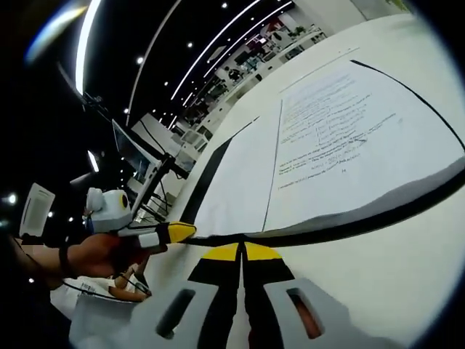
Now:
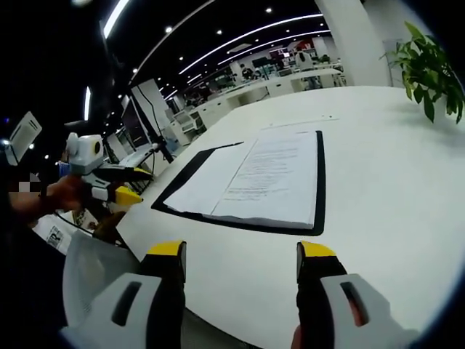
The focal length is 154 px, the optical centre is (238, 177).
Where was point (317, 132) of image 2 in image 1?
[353, 61]
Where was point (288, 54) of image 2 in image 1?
[264, 40]
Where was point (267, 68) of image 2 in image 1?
[251, 62]
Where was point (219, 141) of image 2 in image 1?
[233, 129]
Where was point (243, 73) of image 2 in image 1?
[230, 75]
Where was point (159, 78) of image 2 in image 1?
[154, 110]
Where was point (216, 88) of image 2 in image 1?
[212, 99]
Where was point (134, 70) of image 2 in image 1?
[126, 111]
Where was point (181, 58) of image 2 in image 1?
[166, 83]
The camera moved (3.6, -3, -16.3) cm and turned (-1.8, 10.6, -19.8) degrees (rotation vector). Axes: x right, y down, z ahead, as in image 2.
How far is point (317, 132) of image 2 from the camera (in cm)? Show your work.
Same point in image 1: (353, 61)
Lens distortion: too large to triangulate
Depth by eye ≈ 38.1 cm
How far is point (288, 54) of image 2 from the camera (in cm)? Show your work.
Same point in image 1: (264, 40)
Lens distortion: too large to triangulate
Depth by eye ≈ 354.5 cm
